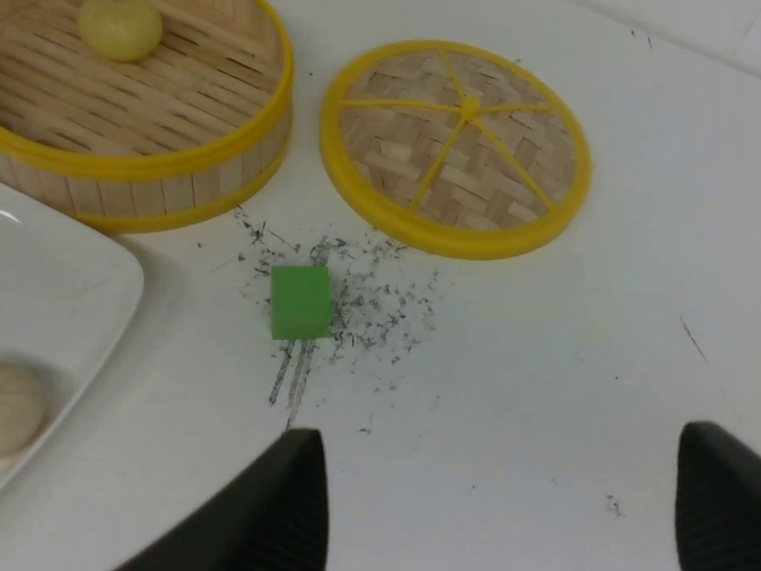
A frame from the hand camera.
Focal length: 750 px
Would you mind estimating how wide the green cube is?
a) 6.1 cm
b) 1.3 cm
c) 2.2 cm
d) 3.6 cm
-> d
